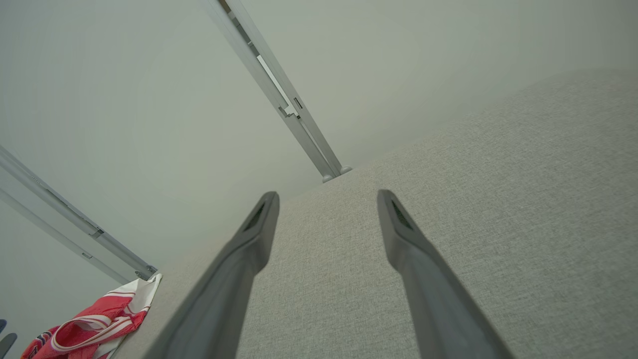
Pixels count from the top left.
> Find the depth of the surface at (340, 295). Measure in mm. Roughly is fine.
260
> Straight-line distance, the surface at (188, 47) to the surface at (448, 30)? Measure in mm. Roughly is fine.
663
> How far does the camera sit from the surface at (174, 131)? Measure in mm. Roughly is fine.
774
> For the log: distance between the surface at (418, 18) and the surface at (340, 295)? Measure in mm. Roughly is fine.
631
> In this image, is the surface at (76, 148) over 600 millimetres away from the camera? Return a boolean.
true
